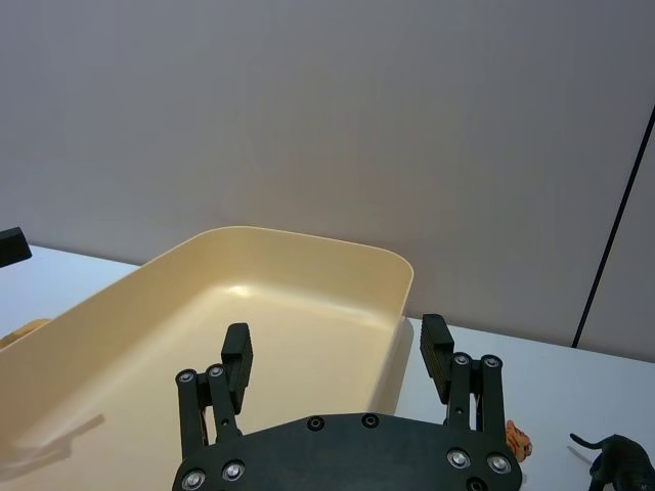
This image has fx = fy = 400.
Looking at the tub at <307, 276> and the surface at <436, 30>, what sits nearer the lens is the surface at <436, 30>.
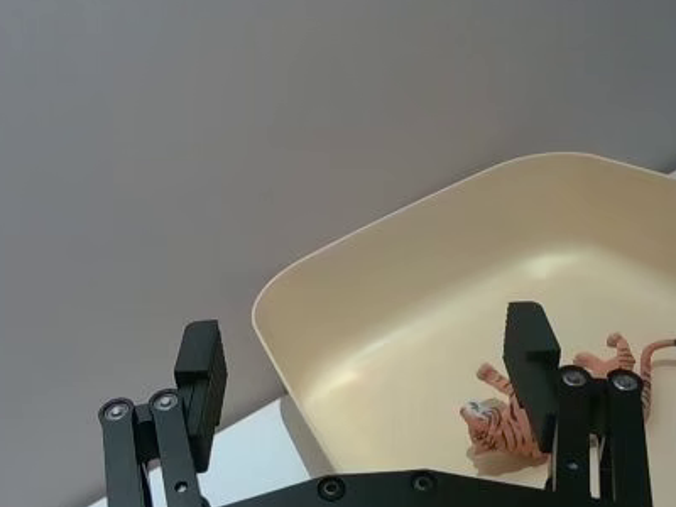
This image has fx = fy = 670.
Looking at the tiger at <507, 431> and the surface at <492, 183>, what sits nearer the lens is the tiger at <507, 431>.
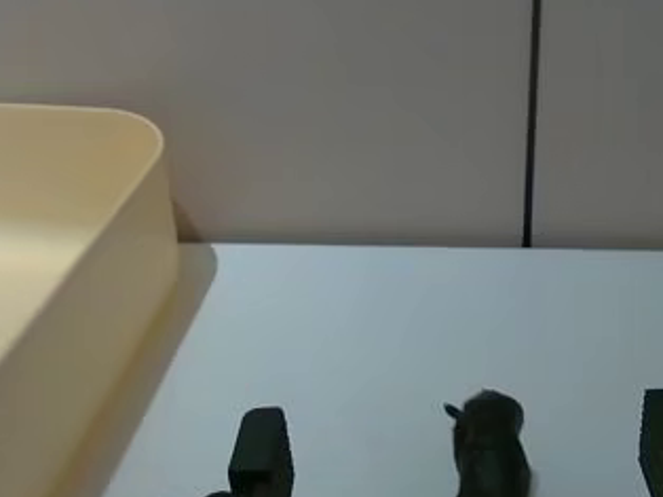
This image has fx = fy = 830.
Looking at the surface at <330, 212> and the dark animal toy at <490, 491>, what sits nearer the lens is the dark animal toy at <490, 491>.
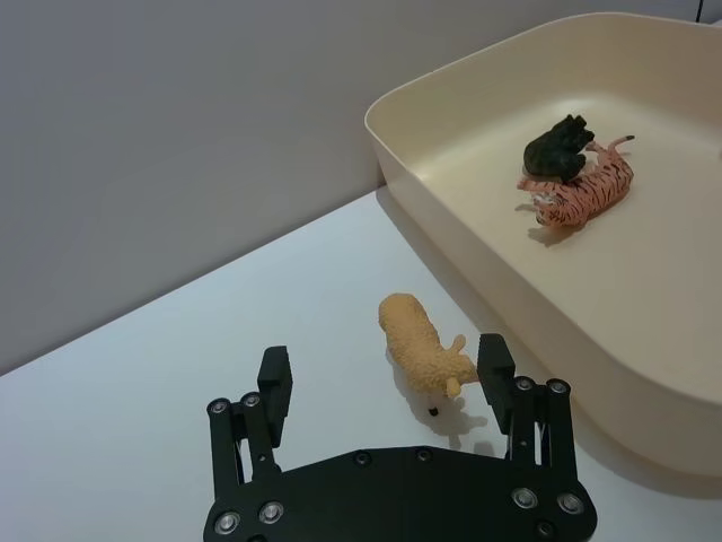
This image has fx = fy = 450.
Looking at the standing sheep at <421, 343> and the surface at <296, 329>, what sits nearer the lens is the standing sheep at <421, 343>.
